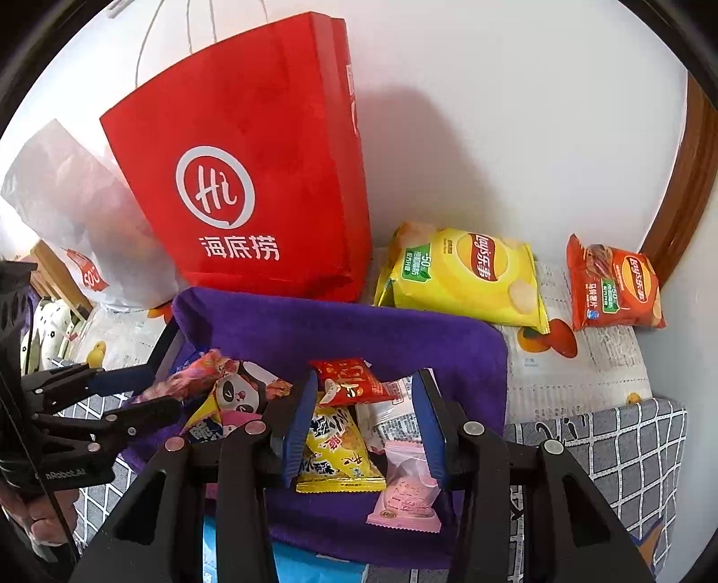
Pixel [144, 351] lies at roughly 10.8 in from the camera.
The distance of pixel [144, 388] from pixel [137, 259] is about 7.7 in.
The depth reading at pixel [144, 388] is 6.1 in.
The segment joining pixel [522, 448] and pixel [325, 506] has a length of 6.7 in.
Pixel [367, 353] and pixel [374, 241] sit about 6.5 in from each other.
